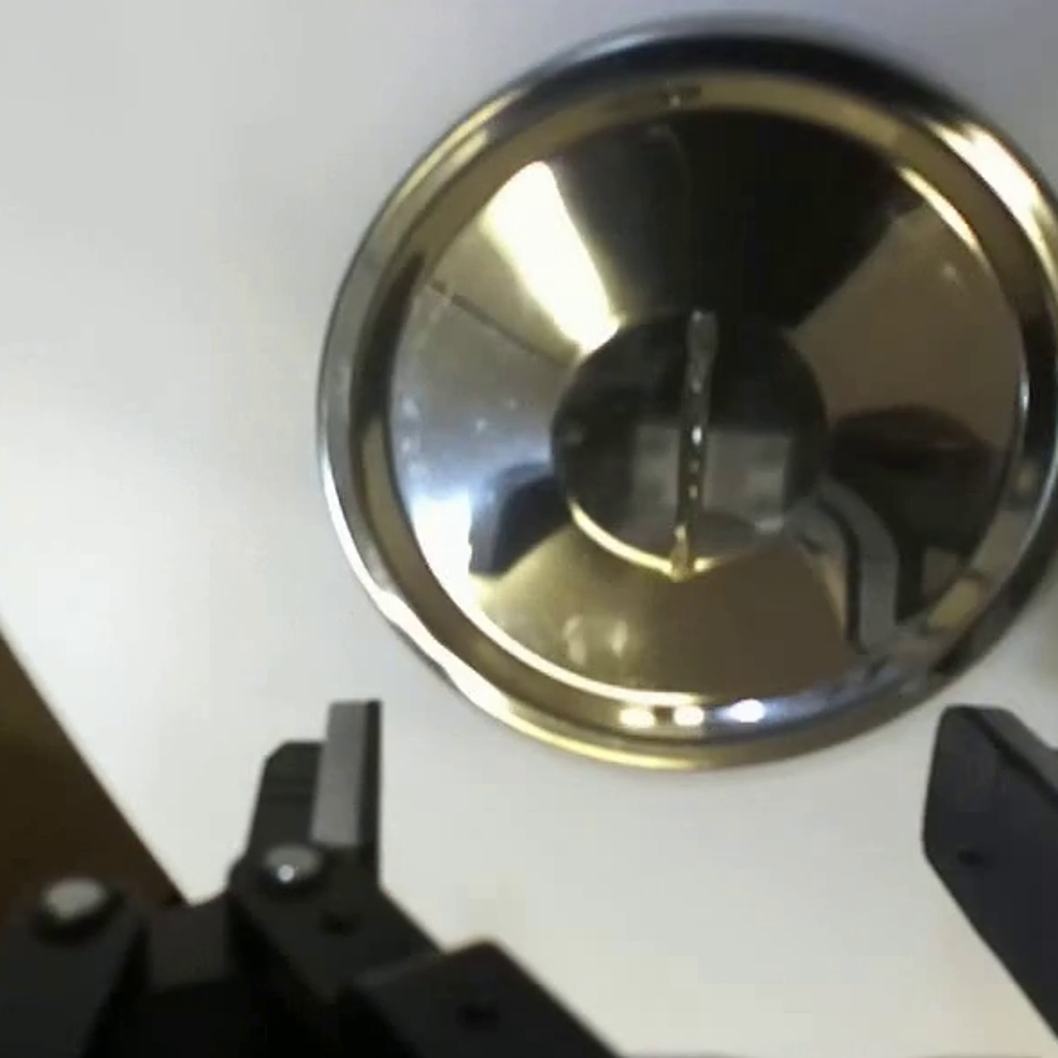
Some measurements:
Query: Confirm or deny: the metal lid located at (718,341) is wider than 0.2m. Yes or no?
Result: no
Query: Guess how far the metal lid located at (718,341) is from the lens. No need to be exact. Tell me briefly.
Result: The metal lid located at (718,341) is at a depth of 0.17m.
